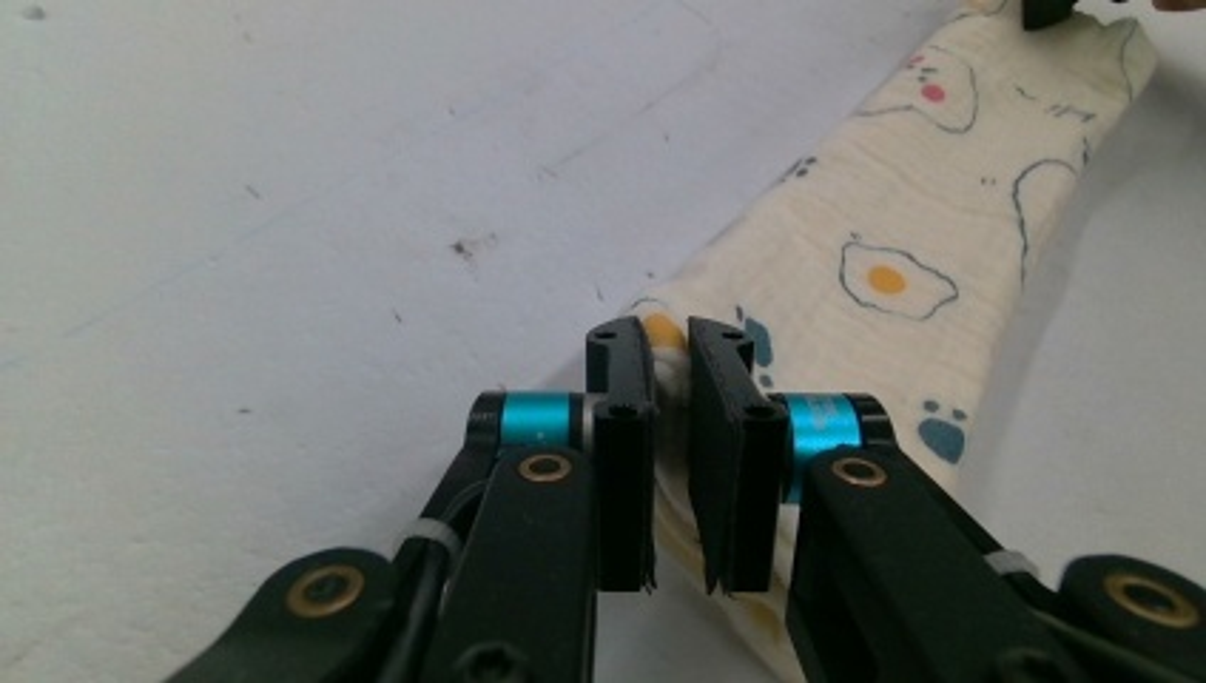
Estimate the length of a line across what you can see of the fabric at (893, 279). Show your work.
True span ≈ 7.9 cm
Endpoints: (791, 165), (982, 377)
Apparent span = sqrt((982 - 791)^2 + (377 - 165)^2) = 285 px
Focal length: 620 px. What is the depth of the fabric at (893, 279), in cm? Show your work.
Distance = focal length * true span / apparent span = 620 * 7.9 / 285 = 17.2 cm
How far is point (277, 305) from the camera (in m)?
0.15
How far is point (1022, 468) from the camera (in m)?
0.16
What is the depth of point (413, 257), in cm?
16.3
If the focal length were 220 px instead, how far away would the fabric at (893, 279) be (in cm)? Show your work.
Distance = focal length * true span / apparent span = 220 * 7.9 / 285 = 6.1 cm
